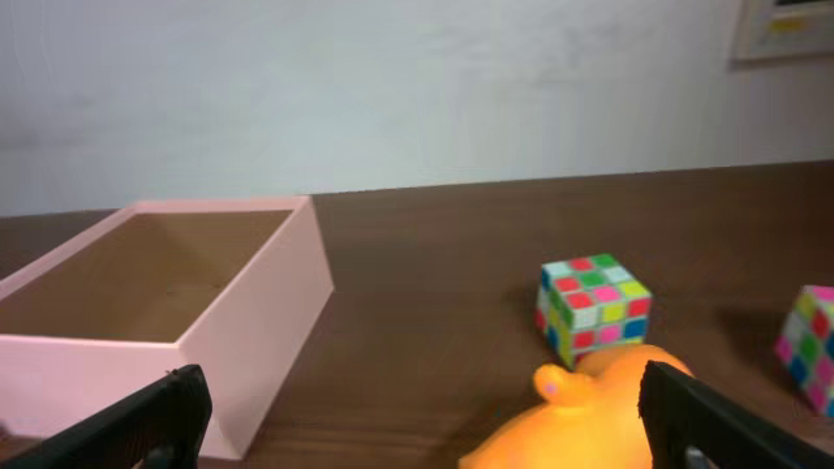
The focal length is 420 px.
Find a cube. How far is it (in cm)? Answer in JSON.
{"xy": [594, 300], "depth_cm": 28.5}
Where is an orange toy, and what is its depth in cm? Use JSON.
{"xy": [577, 431], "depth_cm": 20.0}
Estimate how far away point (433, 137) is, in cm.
59.2
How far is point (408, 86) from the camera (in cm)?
56.1
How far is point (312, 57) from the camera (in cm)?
55.1
